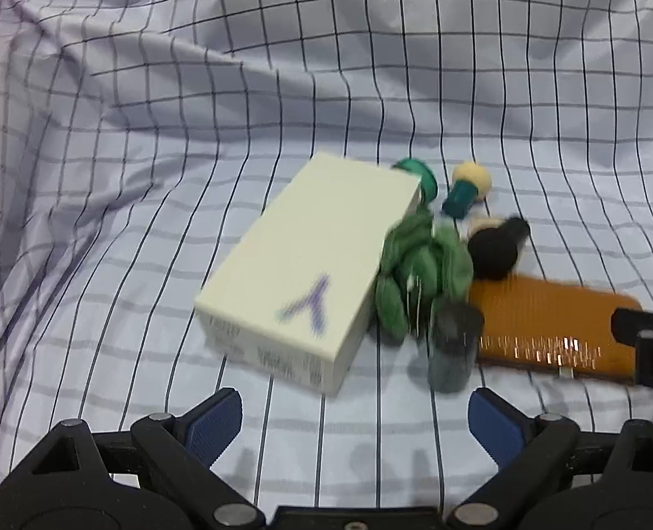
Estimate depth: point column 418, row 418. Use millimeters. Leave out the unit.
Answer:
234
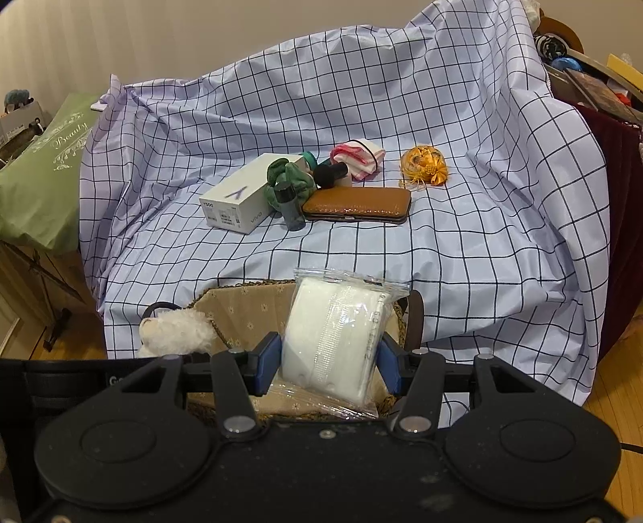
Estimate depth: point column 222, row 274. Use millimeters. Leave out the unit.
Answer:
372
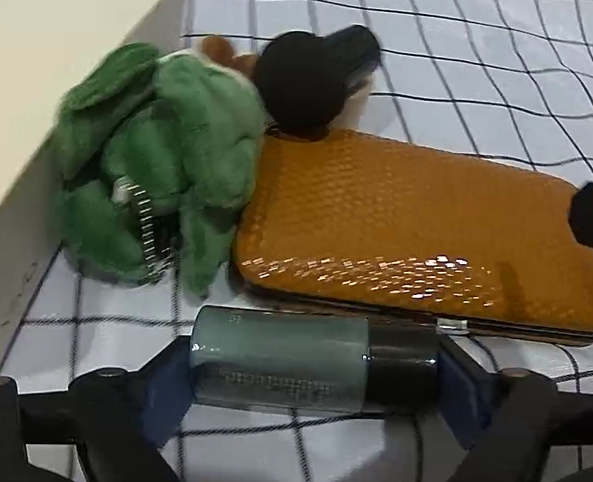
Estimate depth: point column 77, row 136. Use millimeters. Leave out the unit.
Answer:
149
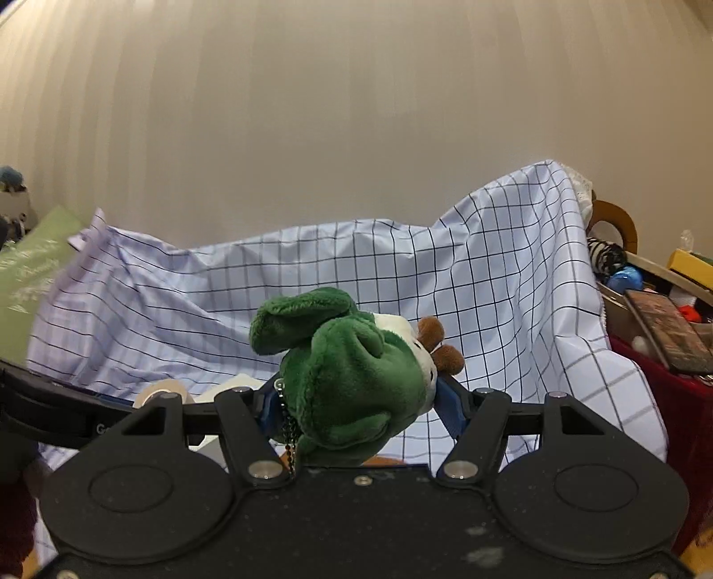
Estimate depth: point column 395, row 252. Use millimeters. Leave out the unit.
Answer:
571
